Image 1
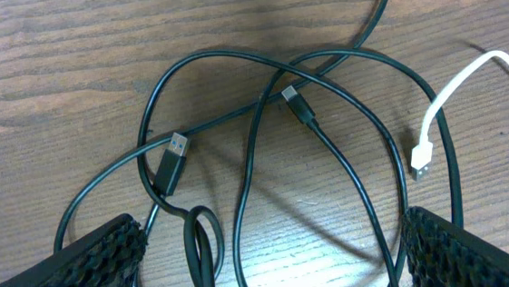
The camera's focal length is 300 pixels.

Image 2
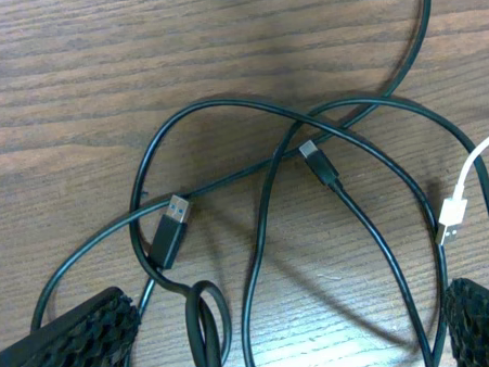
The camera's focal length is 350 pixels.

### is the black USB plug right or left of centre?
Left.

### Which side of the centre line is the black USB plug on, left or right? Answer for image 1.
Left.

